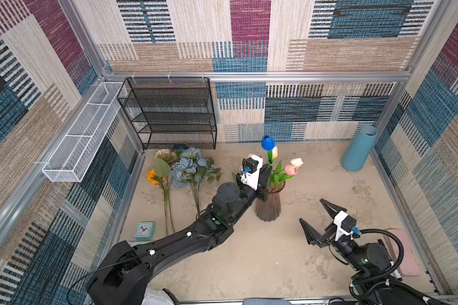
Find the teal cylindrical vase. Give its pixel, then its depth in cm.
(357, 155), 105.8 cm
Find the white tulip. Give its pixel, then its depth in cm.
(296, 162), 83.9 cm
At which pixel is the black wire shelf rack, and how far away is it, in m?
(161, 110), 1.123 m
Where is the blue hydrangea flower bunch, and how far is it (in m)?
(190, 166), 1.005 m
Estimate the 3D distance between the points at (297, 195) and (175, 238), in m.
0.639
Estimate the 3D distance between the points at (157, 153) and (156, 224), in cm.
34.0
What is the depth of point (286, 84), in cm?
103.9
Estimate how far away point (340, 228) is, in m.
0.635
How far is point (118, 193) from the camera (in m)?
1.060
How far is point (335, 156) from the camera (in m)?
1.220
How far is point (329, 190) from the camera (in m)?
1.056
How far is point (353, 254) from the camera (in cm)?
66.5
